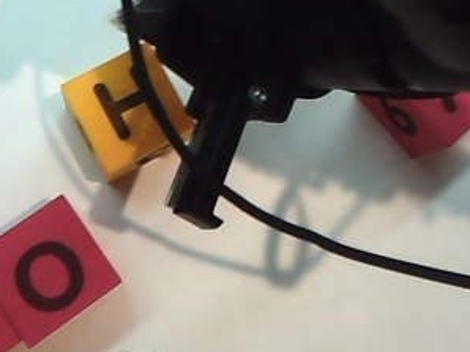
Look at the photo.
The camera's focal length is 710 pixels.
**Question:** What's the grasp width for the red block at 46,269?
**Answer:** 5.0 centimetres

